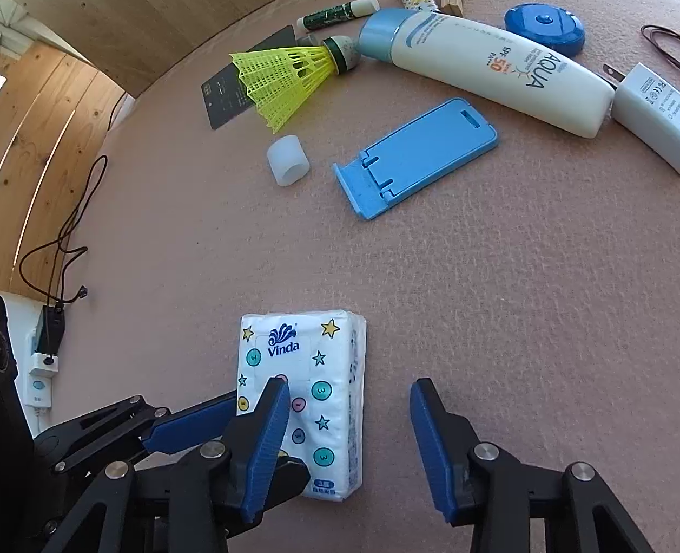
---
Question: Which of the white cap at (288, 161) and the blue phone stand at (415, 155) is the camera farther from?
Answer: white cap

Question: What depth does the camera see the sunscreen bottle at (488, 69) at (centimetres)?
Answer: 12.3

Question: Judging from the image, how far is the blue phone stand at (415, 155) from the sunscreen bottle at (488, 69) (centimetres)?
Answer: 5.8

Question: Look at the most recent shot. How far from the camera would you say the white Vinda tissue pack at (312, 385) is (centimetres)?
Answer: 12.2

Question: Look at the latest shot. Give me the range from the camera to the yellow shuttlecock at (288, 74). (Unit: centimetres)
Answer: 17.3

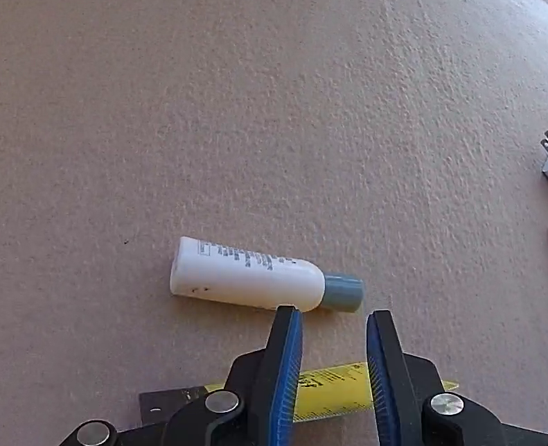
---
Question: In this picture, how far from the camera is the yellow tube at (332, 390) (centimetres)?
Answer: 14.0

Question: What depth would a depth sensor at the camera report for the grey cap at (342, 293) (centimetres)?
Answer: 16.0

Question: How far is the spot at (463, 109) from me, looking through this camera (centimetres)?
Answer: 23.8

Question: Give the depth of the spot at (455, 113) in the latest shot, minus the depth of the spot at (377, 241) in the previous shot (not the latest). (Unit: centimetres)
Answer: 8.3

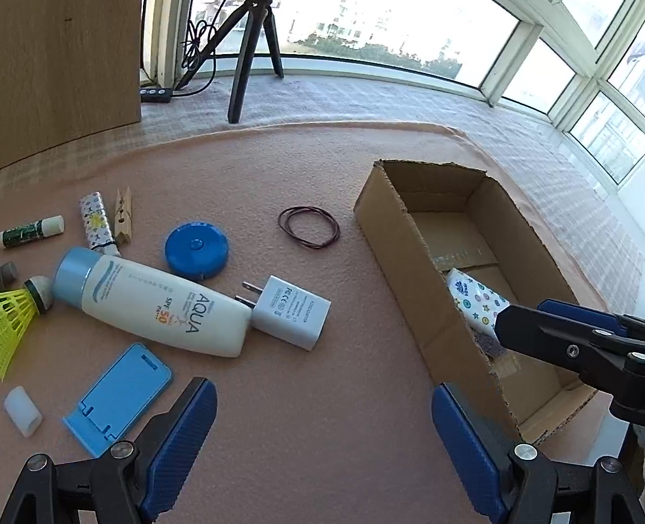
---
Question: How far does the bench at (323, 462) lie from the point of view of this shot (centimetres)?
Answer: 18.0

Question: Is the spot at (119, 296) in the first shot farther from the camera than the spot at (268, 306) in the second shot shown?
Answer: yes

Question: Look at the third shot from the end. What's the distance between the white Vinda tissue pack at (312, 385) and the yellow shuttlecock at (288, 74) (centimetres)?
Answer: 17.1

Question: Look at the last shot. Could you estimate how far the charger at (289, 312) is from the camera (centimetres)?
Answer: 21.4

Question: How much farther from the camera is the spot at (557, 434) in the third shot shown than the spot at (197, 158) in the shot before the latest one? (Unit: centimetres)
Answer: 6.0

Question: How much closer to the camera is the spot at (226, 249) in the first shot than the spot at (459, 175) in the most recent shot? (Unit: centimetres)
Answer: 13.1

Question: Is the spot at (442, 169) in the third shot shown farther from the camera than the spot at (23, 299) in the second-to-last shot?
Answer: yes

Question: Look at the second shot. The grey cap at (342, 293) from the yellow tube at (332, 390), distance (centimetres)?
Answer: 3.8

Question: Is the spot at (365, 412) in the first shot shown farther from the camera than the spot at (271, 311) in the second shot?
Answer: no

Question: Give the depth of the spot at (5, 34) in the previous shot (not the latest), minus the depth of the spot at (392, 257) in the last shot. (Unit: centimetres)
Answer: -10.9

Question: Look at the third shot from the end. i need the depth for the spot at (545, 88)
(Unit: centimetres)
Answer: 10.9

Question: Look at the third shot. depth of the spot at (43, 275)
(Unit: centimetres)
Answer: 19.4

